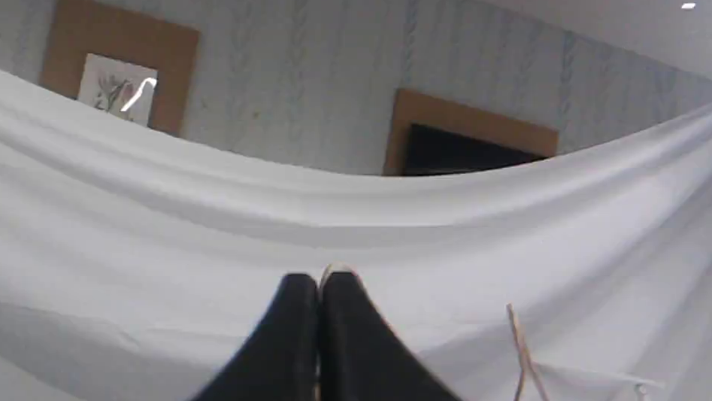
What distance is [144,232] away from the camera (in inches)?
46.90

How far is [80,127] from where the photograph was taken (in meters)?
1.135

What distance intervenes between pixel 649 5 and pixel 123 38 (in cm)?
264.7

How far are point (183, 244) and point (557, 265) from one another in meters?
0.803

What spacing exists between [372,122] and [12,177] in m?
2.632

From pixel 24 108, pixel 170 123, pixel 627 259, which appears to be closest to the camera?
pixel 24 108

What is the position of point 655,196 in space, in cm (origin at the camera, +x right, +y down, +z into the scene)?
(67.9, -1.1, 160.3)

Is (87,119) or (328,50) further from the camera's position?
(328,50)

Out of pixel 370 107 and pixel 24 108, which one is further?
pixel 370 107

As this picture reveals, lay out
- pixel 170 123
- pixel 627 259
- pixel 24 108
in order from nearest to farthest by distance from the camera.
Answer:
pixel 24 108
pixel 627 259
pixel 170 123

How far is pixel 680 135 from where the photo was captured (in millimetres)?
1616

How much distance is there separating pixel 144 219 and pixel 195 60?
2.302 meters

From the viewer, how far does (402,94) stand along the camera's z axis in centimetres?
362.1

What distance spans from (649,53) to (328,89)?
193.3 cm

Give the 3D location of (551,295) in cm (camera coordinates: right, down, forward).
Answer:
(41.9, 20.2, 151.2)

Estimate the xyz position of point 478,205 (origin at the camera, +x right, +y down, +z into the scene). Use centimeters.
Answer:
(24.7, 1.0, 139.6)

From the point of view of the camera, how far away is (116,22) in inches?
127.05

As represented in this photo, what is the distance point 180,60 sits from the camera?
10.955 feet

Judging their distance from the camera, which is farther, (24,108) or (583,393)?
(583,393)

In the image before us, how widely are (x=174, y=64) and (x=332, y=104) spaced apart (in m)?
0.841

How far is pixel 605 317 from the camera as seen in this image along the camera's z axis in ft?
5.385

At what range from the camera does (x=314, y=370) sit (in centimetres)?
8.8

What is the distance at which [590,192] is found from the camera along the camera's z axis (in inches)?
59.61
